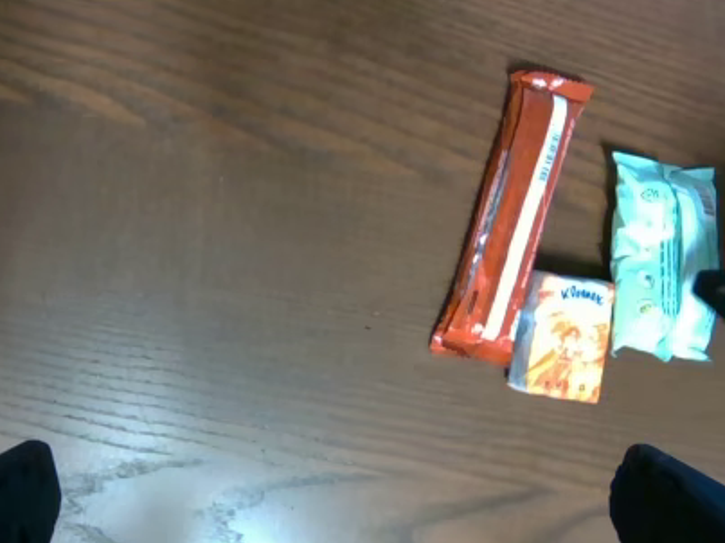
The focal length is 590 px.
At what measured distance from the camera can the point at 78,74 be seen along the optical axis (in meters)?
0.304

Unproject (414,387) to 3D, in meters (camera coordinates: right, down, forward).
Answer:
(0.032, 0.072, 0.363)

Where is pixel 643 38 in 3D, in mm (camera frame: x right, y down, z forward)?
(183, -153, 390)

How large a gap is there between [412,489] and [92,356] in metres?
0.208

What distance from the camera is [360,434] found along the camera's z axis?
0.356 m

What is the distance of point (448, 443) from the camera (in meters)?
0.371

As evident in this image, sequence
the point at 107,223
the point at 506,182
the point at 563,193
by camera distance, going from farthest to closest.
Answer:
the point at 563,193
the point at 506,182
the point at 107,223

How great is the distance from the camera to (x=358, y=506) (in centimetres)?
35.9

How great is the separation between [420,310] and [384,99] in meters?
0.128

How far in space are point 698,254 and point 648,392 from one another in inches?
4.08

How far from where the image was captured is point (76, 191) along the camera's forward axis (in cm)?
30.7

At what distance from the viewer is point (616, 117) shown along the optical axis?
15.27 inches

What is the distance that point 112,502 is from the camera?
12.65 inches

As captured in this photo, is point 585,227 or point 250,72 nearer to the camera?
point 250,72

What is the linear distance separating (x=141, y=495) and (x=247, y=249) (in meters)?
0.153

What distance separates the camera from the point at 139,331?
320mm

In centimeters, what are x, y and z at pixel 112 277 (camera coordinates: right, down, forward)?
(-13.8, 0.4, 31.5)

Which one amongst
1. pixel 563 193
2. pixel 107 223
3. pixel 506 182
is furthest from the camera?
pixel 563 193

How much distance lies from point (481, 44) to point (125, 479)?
33.2 centimetres

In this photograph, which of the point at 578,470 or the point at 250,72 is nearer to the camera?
the point at 250,72

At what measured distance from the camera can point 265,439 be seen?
342mm

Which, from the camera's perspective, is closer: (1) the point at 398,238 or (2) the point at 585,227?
(1) the point at 398,238

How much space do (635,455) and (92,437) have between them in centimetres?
30.2
